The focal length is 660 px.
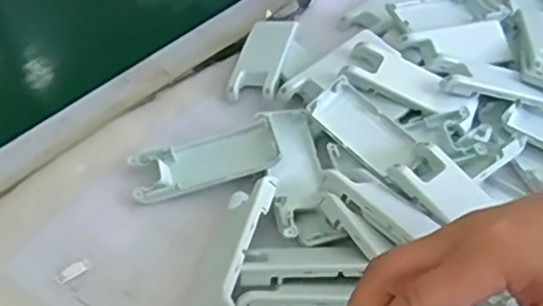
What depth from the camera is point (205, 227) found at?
427mm

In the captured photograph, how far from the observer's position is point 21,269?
15.81 inches

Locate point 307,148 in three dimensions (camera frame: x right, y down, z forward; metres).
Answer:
(0.026, -0.003, 0.472)

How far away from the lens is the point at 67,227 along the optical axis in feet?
1.390

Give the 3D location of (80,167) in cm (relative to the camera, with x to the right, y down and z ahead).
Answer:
(-13.3, 1.0, 45.8)

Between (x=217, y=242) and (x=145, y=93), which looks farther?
(x=145, y=93)

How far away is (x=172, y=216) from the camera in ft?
1.421

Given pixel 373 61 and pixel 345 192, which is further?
pixel 373 61

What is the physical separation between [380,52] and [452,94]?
6.3 cm

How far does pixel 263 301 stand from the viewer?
0.368m

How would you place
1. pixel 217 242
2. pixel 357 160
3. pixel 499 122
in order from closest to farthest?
pixel 217 242 < pixel 357 160 < pixel 499 122

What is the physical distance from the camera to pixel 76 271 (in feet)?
1.329

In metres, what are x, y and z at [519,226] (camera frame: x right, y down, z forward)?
(0.098, 0.029, 0.267)

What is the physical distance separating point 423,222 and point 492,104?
0.147 meters

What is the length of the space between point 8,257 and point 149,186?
100 millimetres

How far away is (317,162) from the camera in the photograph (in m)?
0.461

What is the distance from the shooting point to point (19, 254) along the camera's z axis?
1.339 ft

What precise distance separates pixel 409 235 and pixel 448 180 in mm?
60

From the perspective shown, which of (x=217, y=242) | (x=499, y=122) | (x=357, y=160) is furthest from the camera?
(x=499, y=122)

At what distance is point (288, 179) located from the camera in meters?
0.447

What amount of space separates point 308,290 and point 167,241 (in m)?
0.100

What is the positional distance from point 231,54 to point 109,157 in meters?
0.152

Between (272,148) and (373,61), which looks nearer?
(272,148)
